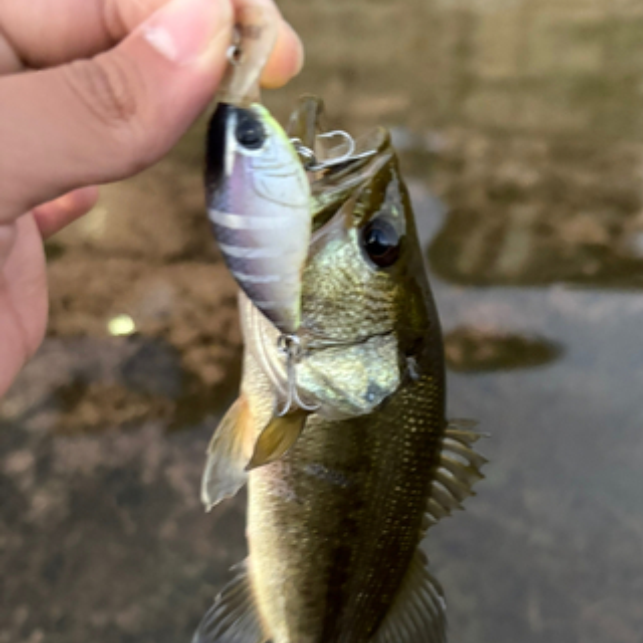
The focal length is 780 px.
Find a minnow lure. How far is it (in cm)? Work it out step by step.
Pixel: (258, 181)
Opposite edges: (250, 13), (282, 330)
Size in the image = sqrt((282 - 250)^2 + (330 - 13)^2) = 319 px
True size: about 5.7 cm
Distance = focal length * true size / size in the image = 780 * 5.7 / 319 = 13.9 cm
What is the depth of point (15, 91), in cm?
14.6
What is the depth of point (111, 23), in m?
0.17
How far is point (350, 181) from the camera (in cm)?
17.3
